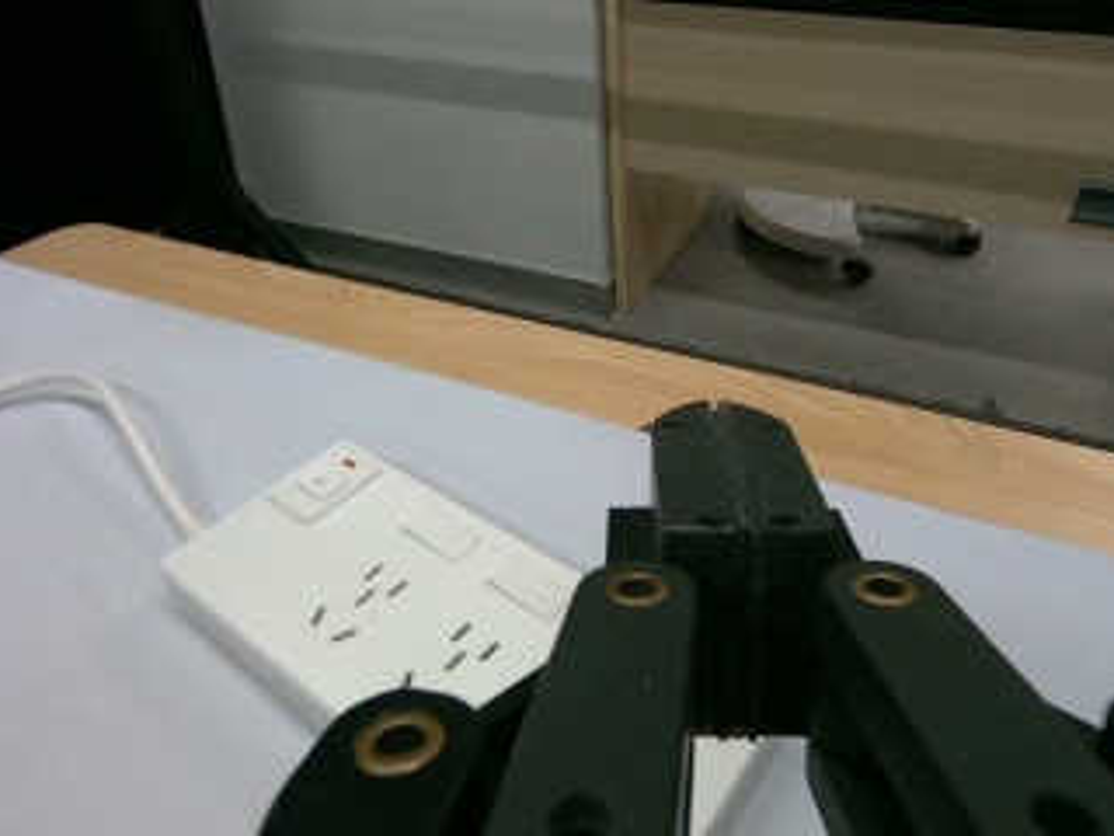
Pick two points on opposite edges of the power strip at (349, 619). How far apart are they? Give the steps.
Actual span ≈ 9.1 cm
Endpoints: (297, 710), (426, 487)
Span in the image = √((426 - 297)² + (710 - 487)²) = 258 px
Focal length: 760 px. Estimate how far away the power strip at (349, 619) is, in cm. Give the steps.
Depth = focal length × actual span / span in the image = 760 × 9.1 / 258 = 26.8 cm
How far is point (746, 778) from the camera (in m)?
0.22
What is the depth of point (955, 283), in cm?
178.8
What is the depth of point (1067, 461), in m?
0.38
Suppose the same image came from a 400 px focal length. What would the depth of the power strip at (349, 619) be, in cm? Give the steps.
Depth = focal length × actual span / span in the image = 400 × 9.1 / 258 = 14.1 cm
